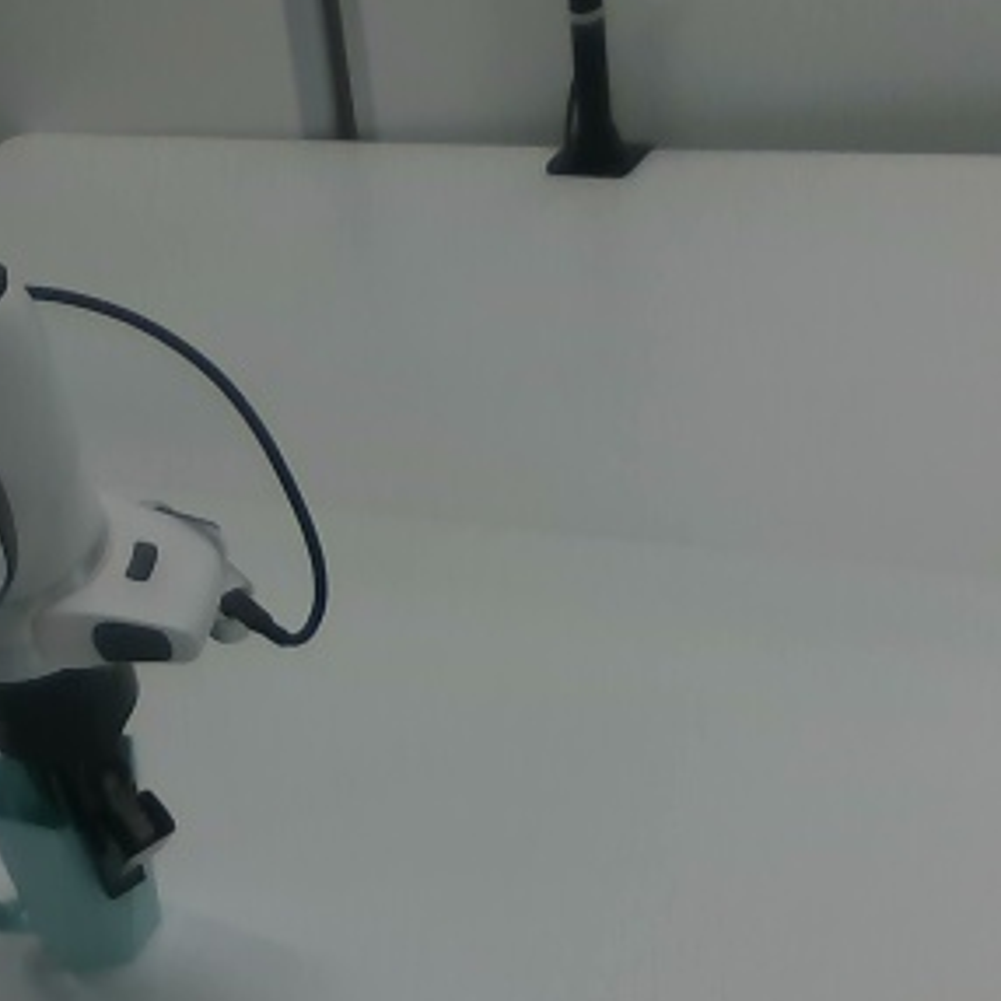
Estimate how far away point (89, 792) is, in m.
0.936
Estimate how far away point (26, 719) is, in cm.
90.0
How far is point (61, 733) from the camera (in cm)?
90.7
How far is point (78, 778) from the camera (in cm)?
93.9
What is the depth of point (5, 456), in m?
0.794
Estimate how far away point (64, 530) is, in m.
0.840
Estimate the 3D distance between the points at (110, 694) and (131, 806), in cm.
5.5
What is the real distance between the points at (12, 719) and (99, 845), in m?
0.109
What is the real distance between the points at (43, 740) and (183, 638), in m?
0.095
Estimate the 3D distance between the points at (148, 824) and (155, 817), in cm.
0.4
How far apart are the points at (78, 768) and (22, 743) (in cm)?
3.0
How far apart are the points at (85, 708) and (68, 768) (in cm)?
5.2
